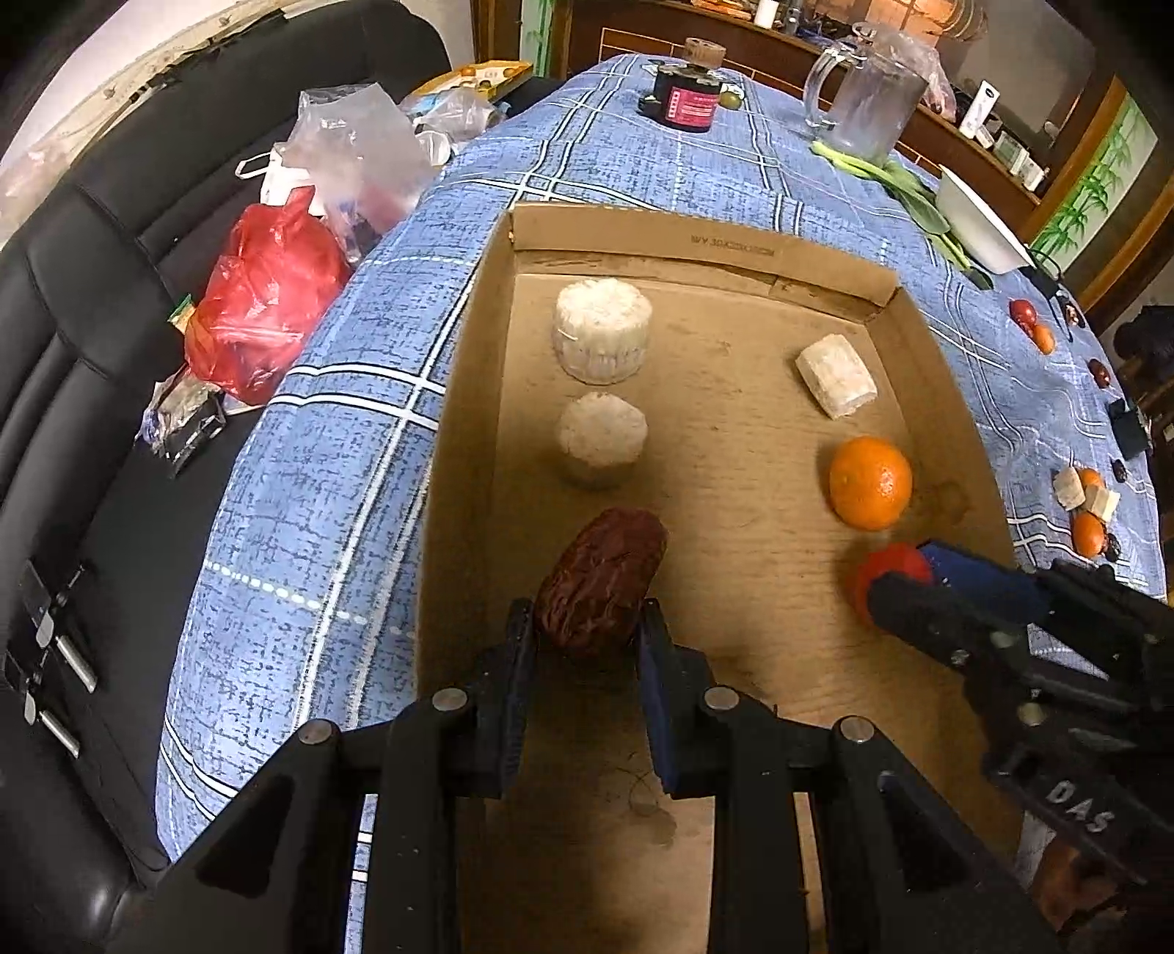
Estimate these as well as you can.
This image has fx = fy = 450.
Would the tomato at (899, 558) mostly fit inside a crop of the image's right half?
yes
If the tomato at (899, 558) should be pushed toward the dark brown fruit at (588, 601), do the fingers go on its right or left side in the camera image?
right
